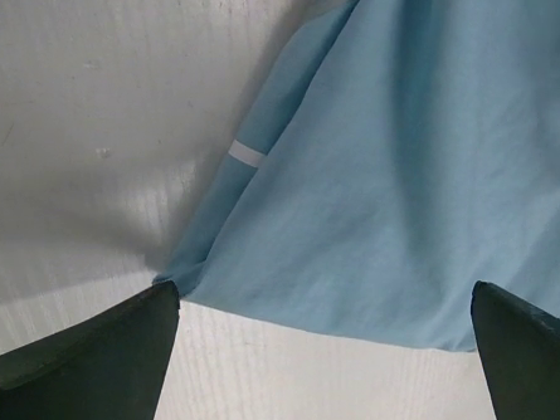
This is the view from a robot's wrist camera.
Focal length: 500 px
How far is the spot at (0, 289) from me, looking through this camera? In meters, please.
0.143 m
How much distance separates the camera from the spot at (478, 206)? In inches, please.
7.7 in
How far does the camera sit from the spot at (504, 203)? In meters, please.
0.203 m
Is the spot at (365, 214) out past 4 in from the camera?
yes
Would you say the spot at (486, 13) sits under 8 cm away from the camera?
no
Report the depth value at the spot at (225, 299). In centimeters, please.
16.4 cm
